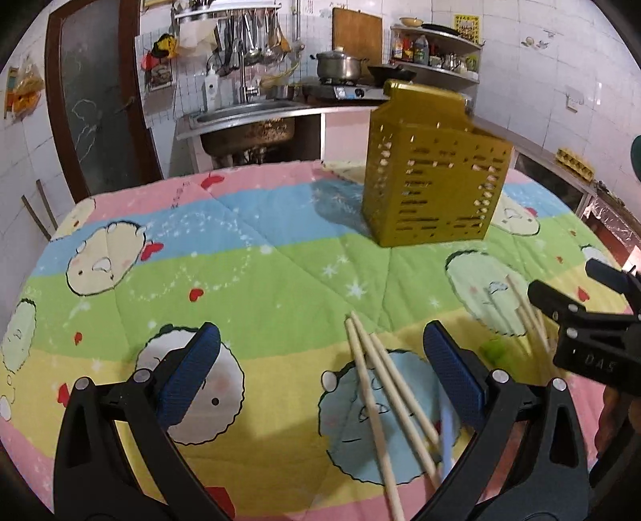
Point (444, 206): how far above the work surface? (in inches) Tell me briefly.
It's 1.7 inches up.
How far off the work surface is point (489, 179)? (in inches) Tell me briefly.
It's 3.1 inches up.
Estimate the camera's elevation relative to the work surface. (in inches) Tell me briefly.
It's 6.4 inches up.
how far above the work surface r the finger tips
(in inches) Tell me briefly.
I'd estimate 1.8 inches.
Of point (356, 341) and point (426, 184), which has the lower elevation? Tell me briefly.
Point (356, 341) is lower.
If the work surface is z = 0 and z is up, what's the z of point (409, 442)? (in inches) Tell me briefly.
Its height is 0.0 inches.
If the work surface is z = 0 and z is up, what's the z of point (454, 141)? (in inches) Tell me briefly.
It's 4.4 inches up.
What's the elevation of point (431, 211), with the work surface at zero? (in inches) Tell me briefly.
It's 1.5 inches up.
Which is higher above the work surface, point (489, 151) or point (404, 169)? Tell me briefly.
Point (489, 151) is higher.
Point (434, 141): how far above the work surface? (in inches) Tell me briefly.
Its height is 4.3 inches.
